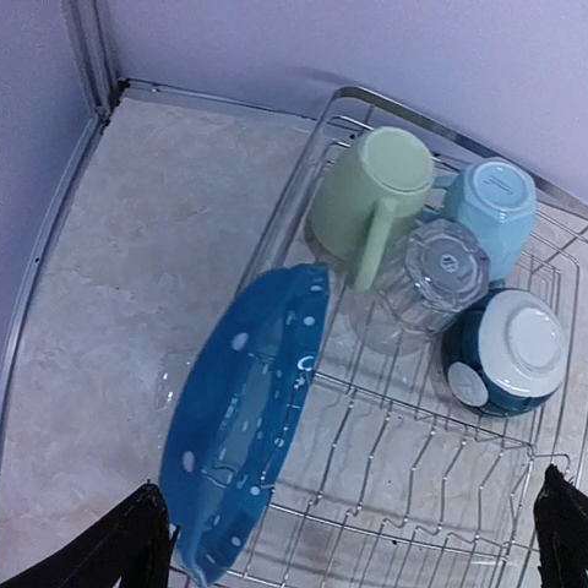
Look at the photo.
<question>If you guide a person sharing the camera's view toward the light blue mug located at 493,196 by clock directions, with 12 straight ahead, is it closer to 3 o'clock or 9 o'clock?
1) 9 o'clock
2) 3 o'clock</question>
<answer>2</answer>
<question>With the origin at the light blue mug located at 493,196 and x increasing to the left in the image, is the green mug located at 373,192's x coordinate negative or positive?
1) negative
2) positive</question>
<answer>2</answer>
